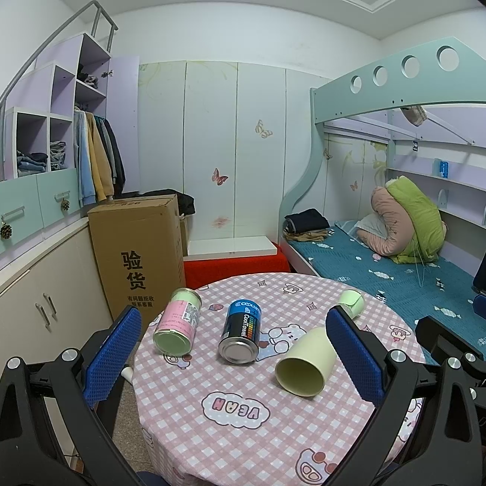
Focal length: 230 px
- How much is the width of the pink tin? No need to be exact. Write numbers in words.
- Sixty-six millimetres.
- Seen from the camera, which is farther off, the pink tin or the closed cardboard box?
- The closed cardboard box.
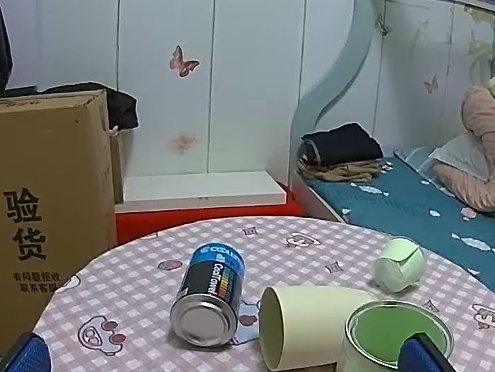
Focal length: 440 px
- How much is the width of the blue-black can? No need to be exact. Write numbers in words.
- Sixty-three millimetres.
- Seen from the camera, which is farther off, the cardboard box or the blue-black can?
- The cardboard box.
